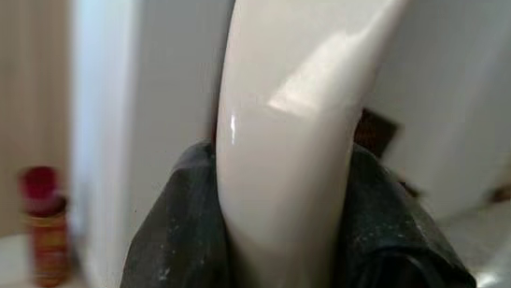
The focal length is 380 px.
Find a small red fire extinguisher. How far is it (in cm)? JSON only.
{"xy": [44, 204], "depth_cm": 82.8}
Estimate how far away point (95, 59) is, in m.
0.716
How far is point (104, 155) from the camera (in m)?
0.711
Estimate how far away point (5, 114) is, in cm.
89.2
